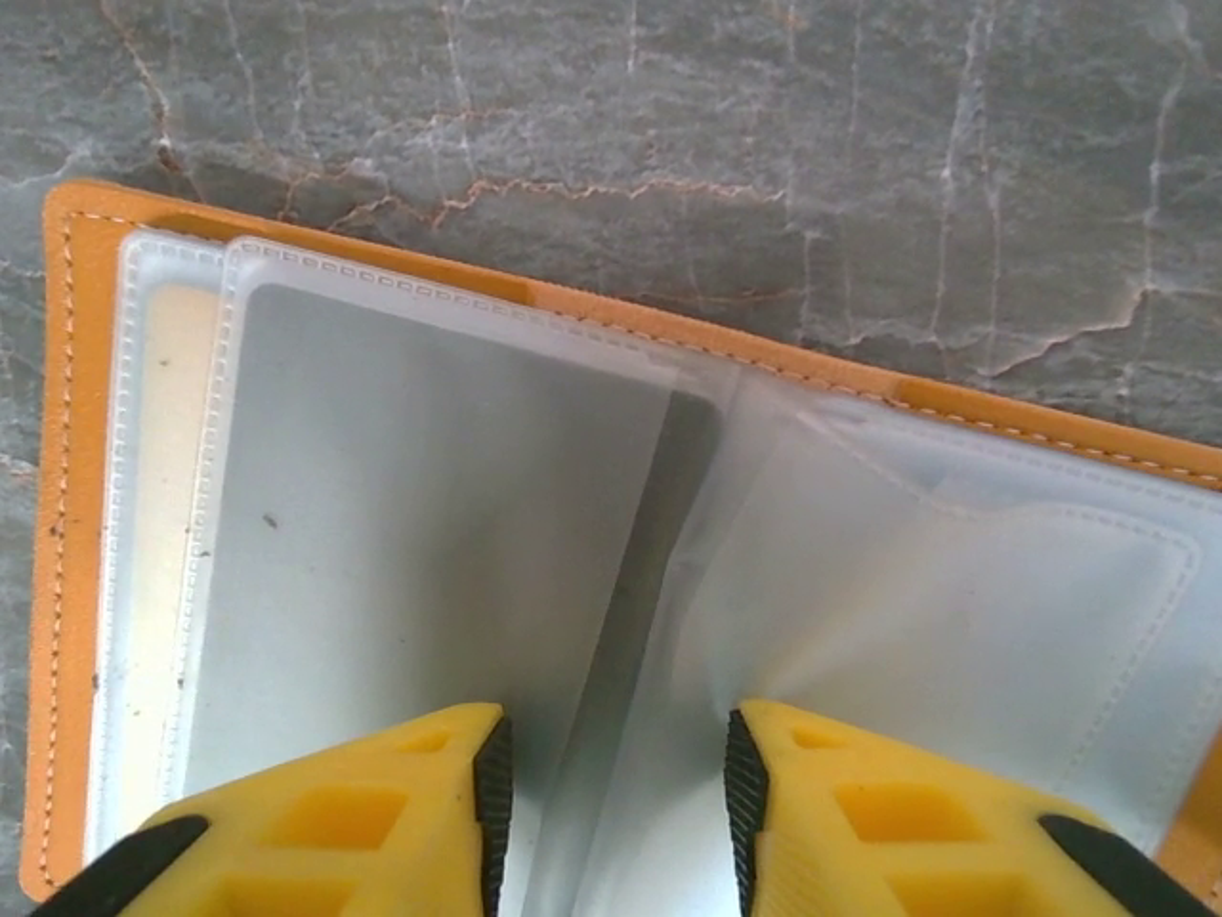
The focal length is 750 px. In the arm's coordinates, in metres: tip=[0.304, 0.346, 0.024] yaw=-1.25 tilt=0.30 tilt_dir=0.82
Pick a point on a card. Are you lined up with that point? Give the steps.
Card: at (421, 554)
Going straight down, the gripper lands at: (625, 718)
Offset right in the image ≈ -0.025 m
Offset up in the image ≈ 0.022 m
Image right, in the arm's axes = (cos(yaw), sin(yaw)) = (cos(-1.25), sin(-1.25)) = (0.315, -0.949)
Image up, in the arm's axes = (-sin(yaw), cos(yaw)) = (0.949, 0.315)
Move = offset right × image right + offset up × image up = -0.025 × (0.315, -0.949) + 0.022 × (0.949, 0.315) = (0.013, 0.031) m
Target = tip + move = (0.304, 0.346) + (0.013, 0.031) = (0.317, 0.377) m
Distance to move = √(0.013² + 0.031²) = 0.034 m
Lined up (within 0.02 m)? 0.034 ≥ 0.02, so no
